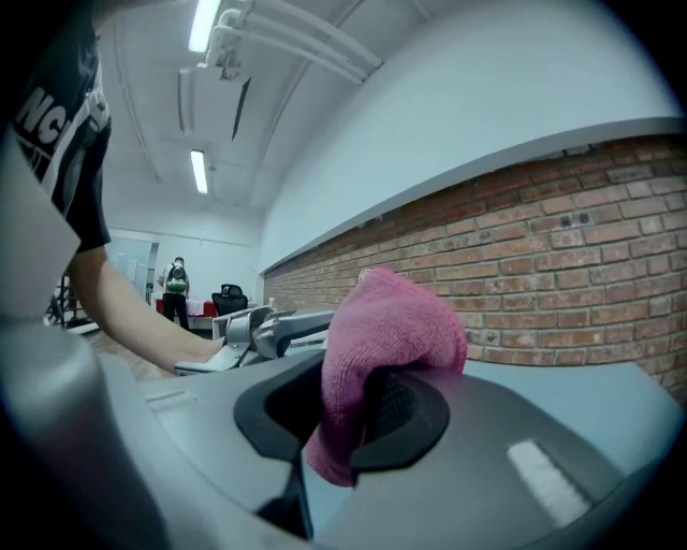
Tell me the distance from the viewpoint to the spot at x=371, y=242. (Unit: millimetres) 918 mm
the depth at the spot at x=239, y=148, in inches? 78.6 in
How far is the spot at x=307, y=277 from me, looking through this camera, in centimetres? 161.0 cm
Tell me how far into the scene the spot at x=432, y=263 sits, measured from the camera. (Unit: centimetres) 61.9 cm
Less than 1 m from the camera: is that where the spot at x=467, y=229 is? yes
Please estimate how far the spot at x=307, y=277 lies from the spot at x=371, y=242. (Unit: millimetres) 909 mm
